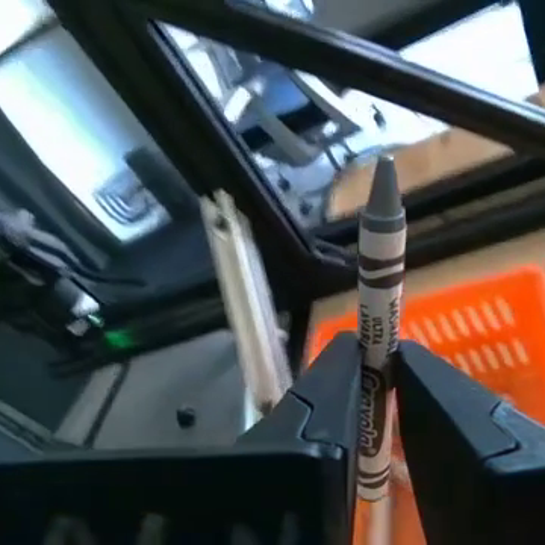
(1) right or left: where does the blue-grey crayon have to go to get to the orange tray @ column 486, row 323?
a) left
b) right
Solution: b)
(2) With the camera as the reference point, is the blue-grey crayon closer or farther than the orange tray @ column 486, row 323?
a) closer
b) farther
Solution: a)
